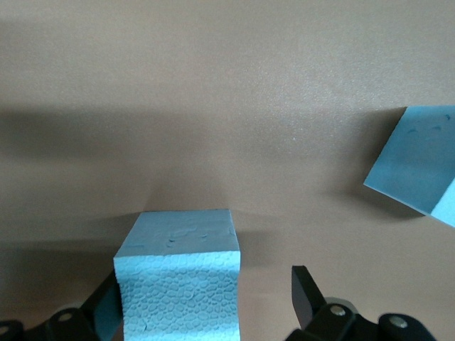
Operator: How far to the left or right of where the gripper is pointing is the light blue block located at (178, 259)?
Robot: 13 mm left
